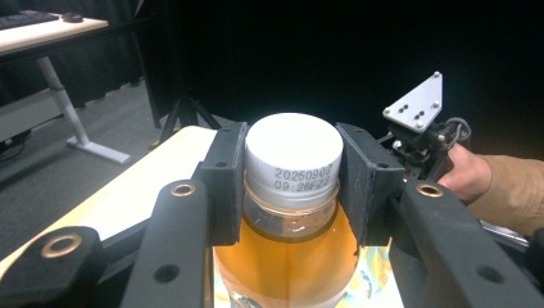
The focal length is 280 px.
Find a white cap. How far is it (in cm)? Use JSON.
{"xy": [293, 143], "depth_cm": 9.2}
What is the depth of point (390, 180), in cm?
7.5
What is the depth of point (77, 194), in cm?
138.8
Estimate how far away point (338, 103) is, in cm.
121.9
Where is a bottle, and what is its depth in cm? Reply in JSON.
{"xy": [288, 266], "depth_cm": 9.3}
